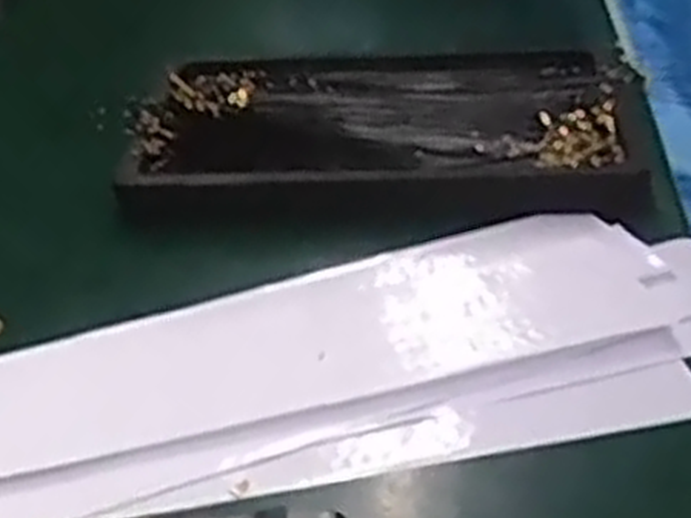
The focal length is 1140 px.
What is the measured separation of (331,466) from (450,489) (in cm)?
4.1

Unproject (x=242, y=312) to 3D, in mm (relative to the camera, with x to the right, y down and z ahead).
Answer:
(-42, 22, 460)

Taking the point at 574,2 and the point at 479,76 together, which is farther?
the point at 574,2

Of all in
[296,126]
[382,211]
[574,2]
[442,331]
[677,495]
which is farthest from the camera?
[574,2]

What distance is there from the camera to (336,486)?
38.4 cm

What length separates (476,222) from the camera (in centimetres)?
52.0

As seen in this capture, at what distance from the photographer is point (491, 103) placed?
0.596 m

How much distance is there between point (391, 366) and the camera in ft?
1.410

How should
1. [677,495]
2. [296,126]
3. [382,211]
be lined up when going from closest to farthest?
[677,495], [382,211], [296,126]

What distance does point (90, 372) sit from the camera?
444 millimetres

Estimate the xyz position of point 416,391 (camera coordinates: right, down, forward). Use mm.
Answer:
(26, 48, 419)

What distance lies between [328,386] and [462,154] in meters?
0.163

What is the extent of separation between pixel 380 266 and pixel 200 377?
0.095m

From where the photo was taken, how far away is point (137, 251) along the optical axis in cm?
51.2

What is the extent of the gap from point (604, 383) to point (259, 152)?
0.682 ft

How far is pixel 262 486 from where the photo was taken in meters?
0.385

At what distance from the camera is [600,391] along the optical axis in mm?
419

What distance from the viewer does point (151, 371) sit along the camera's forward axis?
445mm

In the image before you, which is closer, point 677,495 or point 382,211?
point 677,495

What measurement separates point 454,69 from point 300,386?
26.5cm

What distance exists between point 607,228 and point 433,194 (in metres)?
0.078

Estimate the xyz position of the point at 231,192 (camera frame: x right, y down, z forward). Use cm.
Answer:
(-5.3, -3.1, 52.7)
